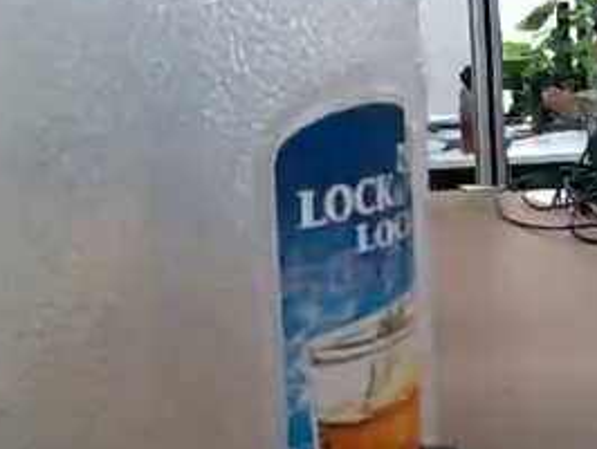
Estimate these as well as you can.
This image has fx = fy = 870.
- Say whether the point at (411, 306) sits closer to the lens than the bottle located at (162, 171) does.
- No.
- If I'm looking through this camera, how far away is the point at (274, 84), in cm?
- The point at (274, 84) sits about 11.6 cm away.
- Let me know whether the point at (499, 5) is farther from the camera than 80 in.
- No.
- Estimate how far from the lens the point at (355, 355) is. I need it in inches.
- That's 5.0 in.
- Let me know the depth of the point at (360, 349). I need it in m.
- 0.126 m, roughly.
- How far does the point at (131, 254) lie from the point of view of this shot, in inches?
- It's roughly 4.5 in from the lens.
